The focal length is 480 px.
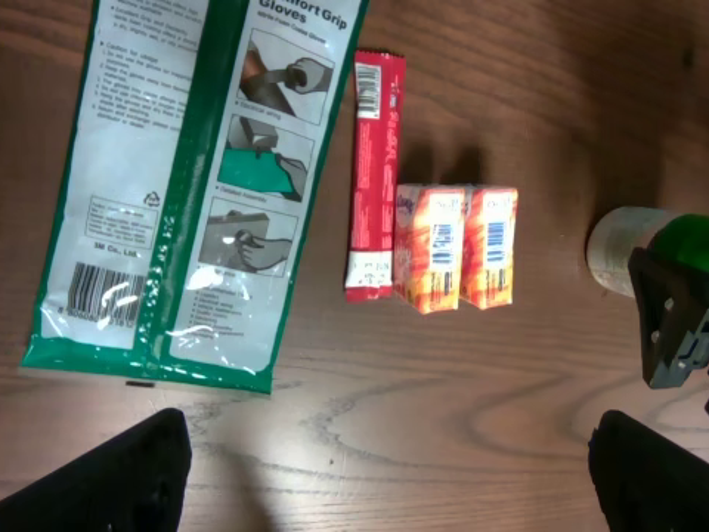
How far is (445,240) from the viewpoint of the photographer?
27.8 centimetres

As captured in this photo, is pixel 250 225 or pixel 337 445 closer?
pixel 250 225

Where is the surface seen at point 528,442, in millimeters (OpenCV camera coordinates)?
(144, 147, 389)

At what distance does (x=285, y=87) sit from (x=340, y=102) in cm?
3.6

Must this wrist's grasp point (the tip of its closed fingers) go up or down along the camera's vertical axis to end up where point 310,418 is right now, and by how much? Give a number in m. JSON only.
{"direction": "down", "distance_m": 0.073}

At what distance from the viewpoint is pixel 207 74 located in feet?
0.87

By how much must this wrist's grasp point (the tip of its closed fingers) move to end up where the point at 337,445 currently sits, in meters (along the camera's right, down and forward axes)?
(-0.017, 0.096, 0.253)

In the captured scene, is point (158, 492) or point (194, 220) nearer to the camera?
point (158, 492)

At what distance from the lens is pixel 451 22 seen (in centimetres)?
30.6

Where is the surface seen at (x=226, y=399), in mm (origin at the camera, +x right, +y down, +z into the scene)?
(-84, 88, 321)

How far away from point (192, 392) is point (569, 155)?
1.020 ft

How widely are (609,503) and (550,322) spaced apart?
305 millimetres

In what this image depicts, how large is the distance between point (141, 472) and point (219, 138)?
0.729 feet

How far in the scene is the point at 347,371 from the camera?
13.30 inches

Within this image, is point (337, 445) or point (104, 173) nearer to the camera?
point (104, 173)

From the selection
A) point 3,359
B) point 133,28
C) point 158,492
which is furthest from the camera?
point 3,359

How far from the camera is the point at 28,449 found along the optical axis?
0.30 m

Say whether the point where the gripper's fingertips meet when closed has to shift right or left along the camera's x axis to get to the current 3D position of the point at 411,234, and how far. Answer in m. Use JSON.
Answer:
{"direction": "right", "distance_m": 0.029}

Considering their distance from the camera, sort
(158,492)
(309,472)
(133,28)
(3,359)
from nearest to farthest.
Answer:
(158,492), (133,28), (3,359), (309,472)

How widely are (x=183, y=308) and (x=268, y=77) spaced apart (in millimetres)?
140

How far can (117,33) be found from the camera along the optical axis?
0.25 meters

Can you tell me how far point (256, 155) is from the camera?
0.28 m

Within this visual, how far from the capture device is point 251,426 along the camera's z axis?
1.081ft

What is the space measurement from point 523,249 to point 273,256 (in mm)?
184

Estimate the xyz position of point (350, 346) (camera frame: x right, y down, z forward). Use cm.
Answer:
(-0.2, 5.6, 33.5)

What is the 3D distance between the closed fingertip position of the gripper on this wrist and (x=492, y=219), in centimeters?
21.1

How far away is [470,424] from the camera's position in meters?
0.37
